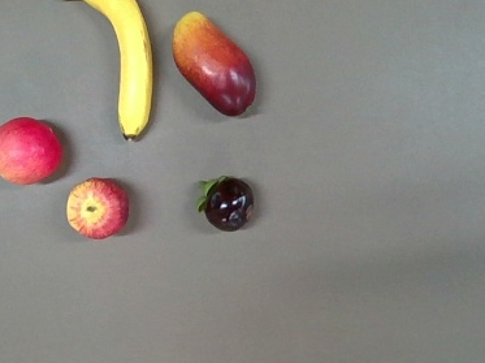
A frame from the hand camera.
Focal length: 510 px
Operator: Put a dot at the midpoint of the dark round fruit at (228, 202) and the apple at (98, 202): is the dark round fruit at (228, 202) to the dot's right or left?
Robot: Right.
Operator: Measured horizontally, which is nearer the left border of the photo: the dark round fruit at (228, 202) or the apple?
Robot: The apple.
